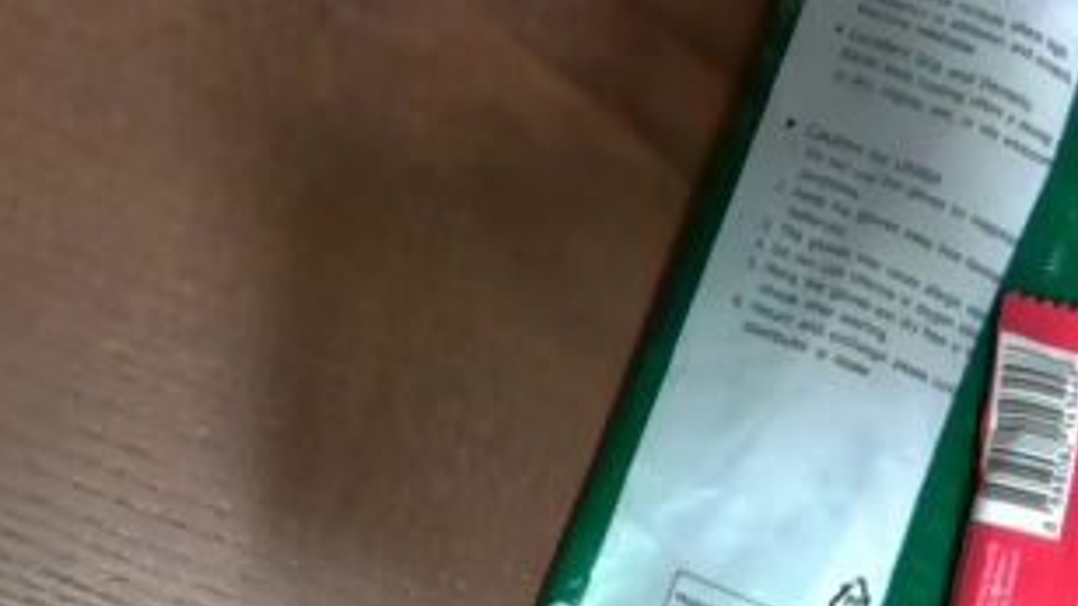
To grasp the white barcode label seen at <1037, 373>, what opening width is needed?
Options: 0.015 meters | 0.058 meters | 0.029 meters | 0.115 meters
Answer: 0.015 meters
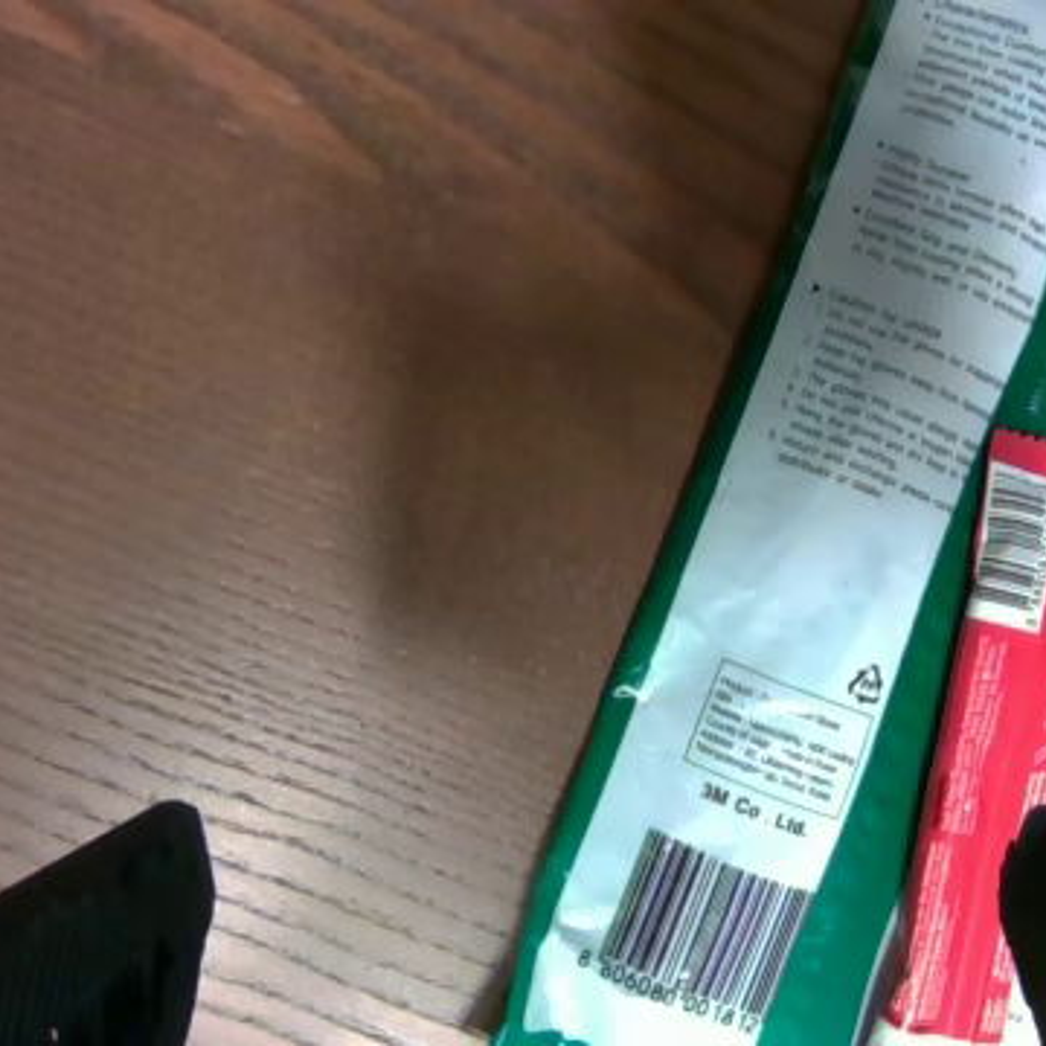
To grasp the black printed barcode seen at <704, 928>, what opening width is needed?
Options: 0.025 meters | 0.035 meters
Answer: 0.035 meters
